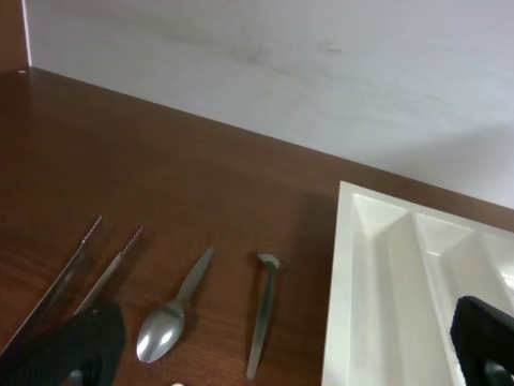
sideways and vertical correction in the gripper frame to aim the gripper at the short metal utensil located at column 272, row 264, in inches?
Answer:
Left 0.8 inches / down 5.8 inches.
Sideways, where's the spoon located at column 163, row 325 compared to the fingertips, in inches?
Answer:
Left 3.7 inches.
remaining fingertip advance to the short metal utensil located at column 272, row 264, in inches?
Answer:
8.4 inches.
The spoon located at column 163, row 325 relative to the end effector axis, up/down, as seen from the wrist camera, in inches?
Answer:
Down 5.0 inches.
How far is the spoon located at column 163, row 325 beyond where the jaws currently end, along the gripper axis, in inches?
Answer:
4.6 inches.
